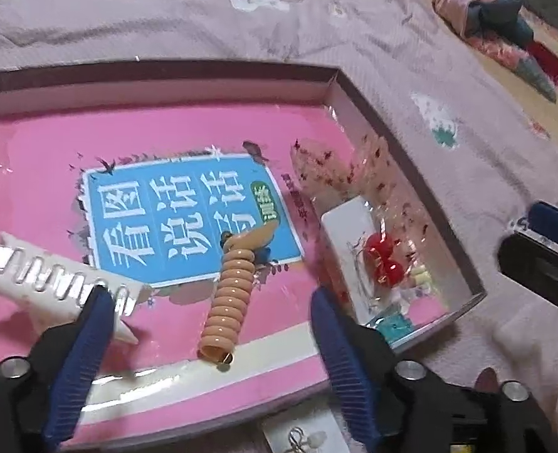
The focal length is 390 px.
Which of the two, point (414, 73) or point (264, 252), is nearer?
point (264, 252)

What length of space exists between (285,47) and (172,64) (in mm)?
153

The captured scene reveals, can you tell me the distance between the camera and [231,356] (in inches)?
7.34

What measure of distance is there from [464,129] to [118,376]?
402 mm

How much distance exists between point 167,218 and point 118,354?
8.3cm

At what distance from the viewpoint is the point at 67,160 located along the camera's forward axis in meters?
0.213

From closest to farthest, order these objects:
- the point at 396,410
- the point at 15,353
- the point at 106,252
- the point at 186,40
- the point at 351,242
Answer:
the point at 396,410 < the point at 15,353 < the point at 106,252 < the point at 351,242 < the point at 186,40

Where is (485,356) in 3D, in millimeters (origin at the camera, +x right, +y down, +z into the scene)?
(155, 95, 243)

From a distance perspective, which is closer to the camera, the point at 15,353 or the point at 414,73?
the point at 15,353

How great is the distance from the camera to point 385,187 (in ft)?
0.817

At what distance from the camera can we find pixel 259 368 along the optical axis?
0.189 metres

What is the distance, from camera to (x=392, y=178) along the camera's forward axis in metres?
0.258

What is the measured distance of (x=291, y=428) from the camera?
16.8 centimetres

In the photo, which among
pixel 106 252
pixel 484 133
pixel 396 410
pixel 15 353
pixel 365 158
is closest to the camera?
pixel 396 410

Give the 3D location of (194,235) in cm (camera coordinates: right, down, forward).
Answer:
(-4.8, 0.5, 21.7)

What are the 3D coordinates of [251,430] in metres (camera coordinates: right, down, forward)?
(-0.010, 0.099, 0.169)

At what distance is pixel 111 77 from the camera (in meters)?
0.235

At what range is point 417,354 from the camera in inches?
8.99

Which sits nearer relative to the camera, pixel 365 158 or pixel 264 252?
pixel 264 252

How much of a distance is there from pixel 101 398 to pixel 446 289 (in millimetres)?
226

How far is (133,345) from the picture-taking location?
0.172 m

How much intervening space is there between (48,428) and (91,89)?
238 mm

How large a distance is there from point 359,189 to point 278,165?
66mm
